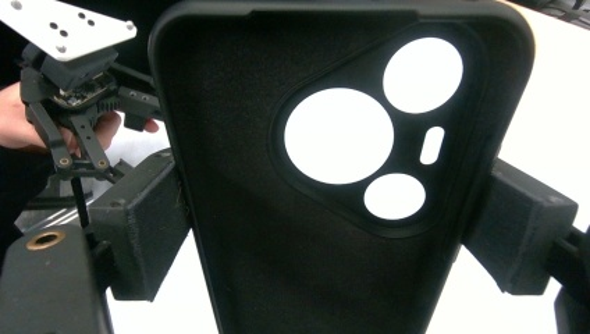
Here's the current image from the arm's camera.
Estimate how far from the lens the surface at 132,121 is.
Approx. 11.2 inches.
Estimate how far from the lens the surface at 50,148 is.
Approx. 8.4 inches.
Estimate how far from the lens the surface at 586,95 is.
Approx. 11.2 inches.
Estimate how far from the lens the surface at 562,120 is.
Approx. 10.9 inches.
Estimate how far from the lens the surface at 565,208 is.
Approx. 2.5 inches.
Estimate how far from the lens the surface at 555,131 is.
Approx. 10.7 inches.
